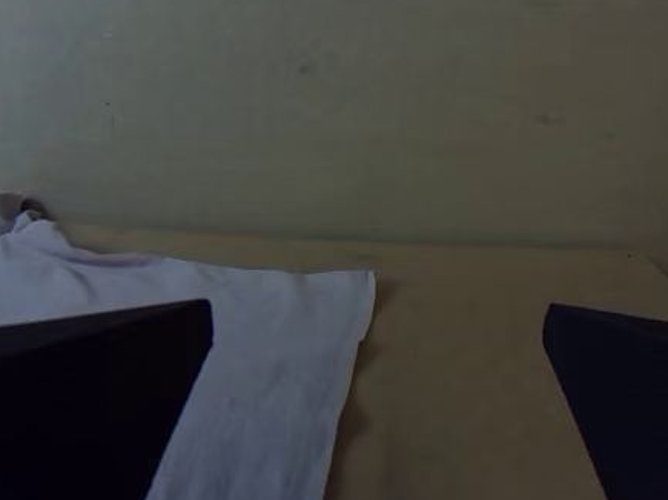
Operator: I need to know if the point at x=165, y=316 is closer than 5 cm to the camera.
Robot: no
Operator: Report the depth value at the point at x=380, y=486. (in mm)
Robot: about 250 mm
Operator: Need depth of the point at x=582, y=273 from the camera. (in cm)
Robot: about 48.0 cm
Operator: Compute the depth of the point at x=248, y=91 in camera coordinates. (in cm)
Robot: about 55.1 cm
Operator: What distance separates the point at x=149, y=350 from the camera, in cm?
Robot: about 8.7 cm
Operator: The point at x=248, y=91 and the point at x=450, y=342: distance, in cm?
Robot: about 34.6 cm
